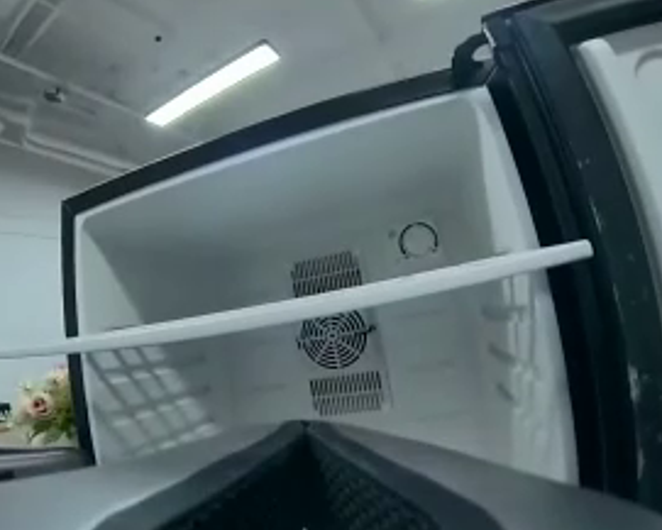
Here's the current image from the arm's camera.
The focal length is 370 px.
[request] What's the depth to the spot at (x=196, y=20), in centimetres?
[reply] About 264.7cm from the camera.
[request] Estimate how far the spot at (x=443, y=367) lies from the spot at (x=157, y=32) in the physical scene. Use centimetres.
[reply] It comes to 348.9cm.
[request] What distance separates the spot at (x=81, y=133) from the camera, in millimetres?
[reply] Approximately 2852mm.
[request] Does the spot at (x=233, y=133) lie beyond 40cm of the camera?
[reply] no
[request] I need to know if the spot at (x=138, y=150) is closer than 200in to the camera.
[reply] yes
